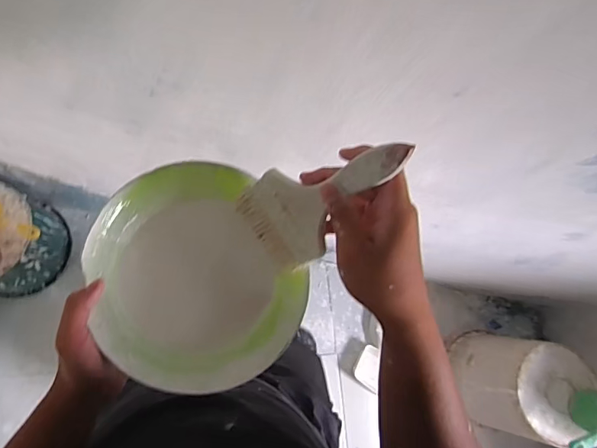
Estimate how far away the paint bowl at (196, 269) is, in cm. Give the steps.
Opposite edges: (194, 161), (194, 393)
Real span ≈ 23.0 cm
Apparent span = 393 - 161 = 232 px
Focal length ≈ 440 px
Depth = focal length × real span / apparent span = 440 × 23.0 / 232 = 43.6 cm
